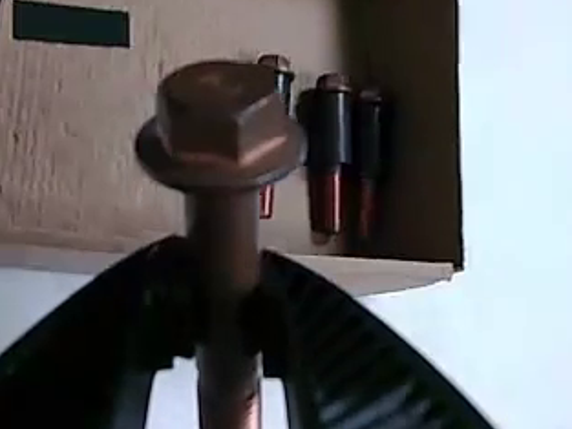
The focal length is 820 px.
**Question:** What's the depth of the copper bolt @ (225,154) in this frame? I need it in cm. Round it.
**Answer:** About 11 cm

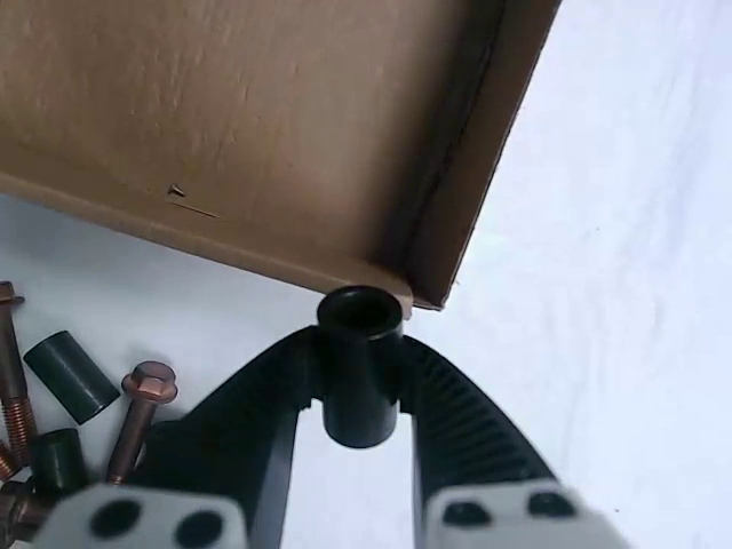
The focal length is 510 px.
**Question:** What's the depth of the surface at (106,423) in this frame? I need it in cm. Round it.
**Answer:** About 20 cm

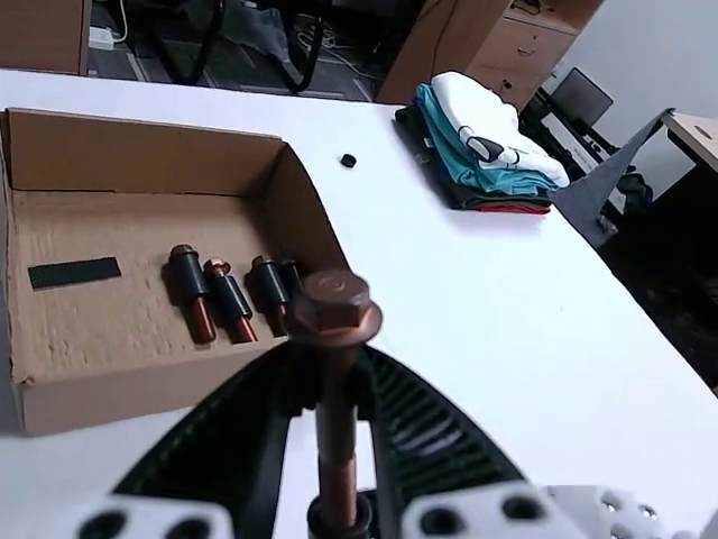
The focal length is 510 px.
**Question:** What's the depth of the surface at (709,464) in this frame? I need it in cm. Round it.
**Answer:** About 47 cm

